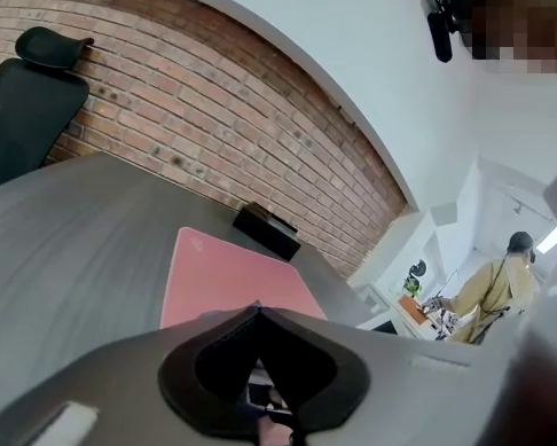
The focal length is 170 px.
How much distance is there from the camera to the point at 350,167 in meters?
0.924

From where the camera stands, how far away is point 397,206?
1.273 meters

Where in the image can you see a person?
(494, 287)

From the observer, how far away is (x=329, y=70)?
52.1cm

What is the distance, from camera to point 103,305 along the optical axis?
0.137 metres

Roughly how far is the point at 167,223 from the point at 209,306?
9.63 inches

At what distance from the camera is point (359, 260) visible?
1391 millimetres

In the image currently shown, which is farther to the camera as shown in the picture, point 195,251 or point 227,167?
point 227,167

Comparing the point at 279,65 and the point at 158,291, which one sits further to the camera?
the point at 279,65

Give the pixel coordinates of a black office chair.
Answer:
(18,109)

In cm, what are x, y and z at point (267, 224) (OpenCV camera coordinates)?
(-3.8, 0.4, 60.5)

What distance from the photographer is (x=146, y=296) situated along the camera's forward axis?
7.56 inches

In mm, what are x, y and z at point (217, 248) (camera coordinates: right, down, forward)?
(-156, 65, 419)

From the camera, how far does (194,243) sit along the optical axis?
14.70 inches

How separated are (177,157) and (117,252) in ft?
1.638

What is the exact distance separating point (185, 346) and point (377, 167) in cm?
122.6

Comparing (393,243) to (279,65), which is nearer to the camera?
(279,65)

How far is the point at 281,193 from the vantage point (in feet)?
2.729

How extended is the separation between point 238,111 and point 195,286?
0.639m
